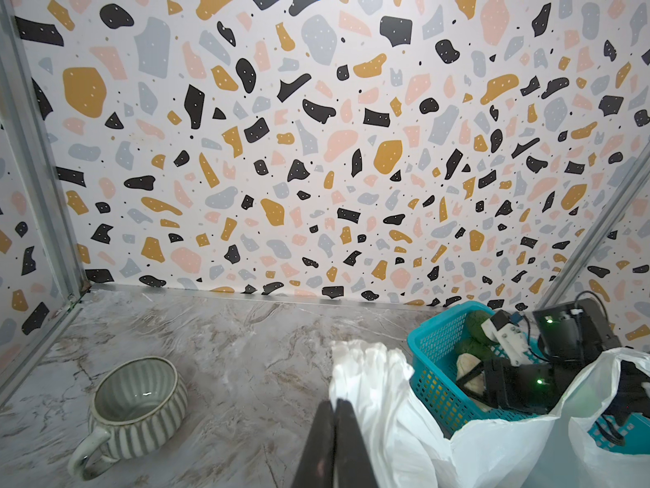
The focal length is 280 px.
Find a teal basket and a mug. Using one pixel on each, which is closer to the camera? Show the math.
Teal basket: pixel (432, 339), depth ~ 52.5 cm
Mug: pixel (138, 405), depth ~ 37.7 cm
Compare the depths: 37.7 < 52.5
Answer: mug
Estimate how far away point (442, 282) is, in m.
0.759
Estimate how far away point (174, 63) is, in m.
0.423
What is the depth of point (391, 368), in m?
0.117
